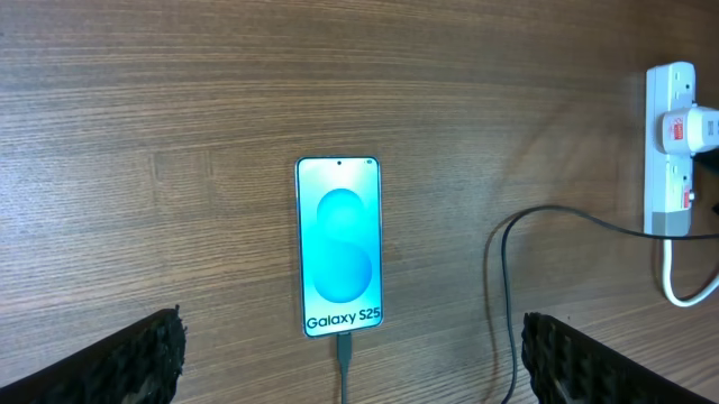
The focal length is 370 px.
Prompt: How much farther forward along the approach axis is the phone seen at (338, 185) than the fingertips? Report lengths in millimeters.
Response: 201 millimeters

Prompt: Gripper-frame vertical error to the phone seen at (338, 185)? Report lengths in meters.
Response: Down: 0.045 meters

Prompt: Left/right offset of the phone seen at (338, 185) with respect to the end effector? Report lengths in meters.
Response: Left: 0.017 meters

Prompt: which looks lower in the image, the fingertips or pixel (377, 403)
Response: Pixel (377, 403)

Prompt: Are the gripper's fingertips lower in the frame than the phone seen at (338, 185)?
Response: Yes

